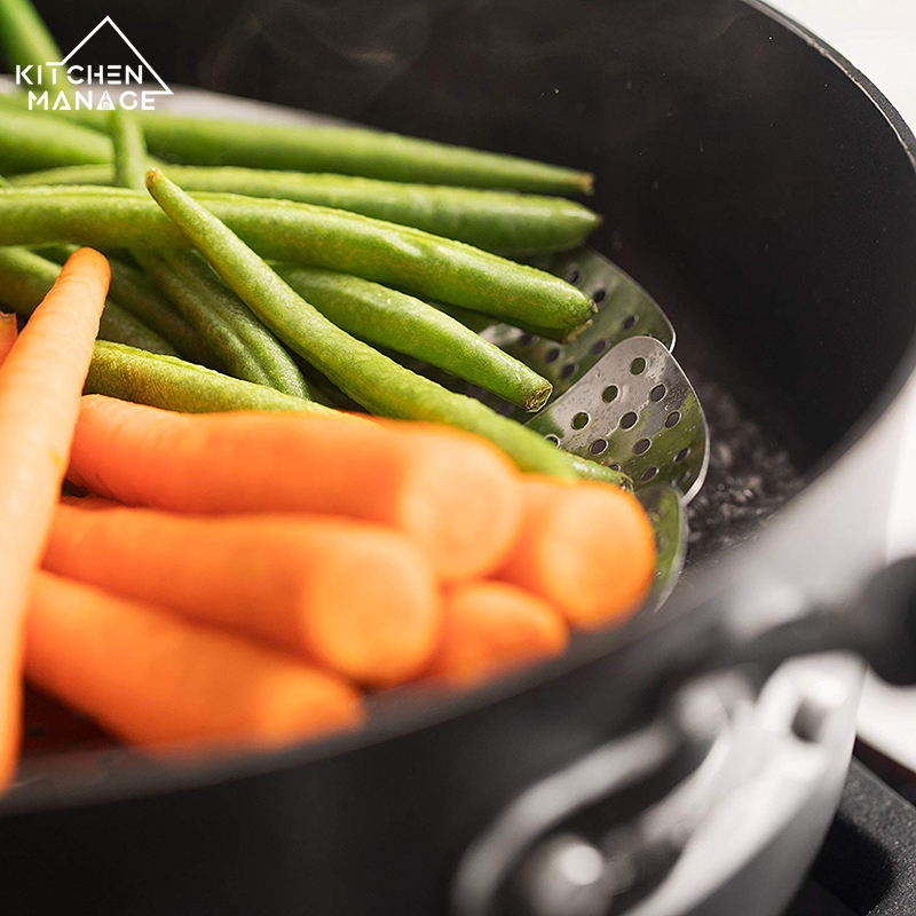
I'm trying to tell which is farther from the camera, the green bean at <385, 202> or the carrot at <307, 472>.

The green bean.

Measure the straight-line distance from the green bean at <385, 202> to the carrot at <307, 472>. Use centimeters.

Roughly 9.7 cm.

